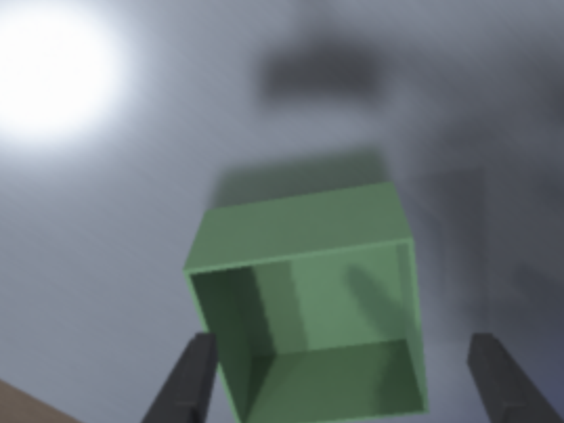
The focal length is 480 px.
The depth of the bin seen at (313, 308) is 28.7 centimetres.
The z-distance from the camera to the point at (76, 361) is 32.1 centimetres.
Looking at the point at (321, 310) and the point at (124, 49), the one further back is the point at (321, 310).
The point at (198, 290) lies at roughly 22.5 centimetres from the camera.
The actual distance between the bin seen at (313, 308) and the point at (198, 290) is close to 8.7 centimetres.
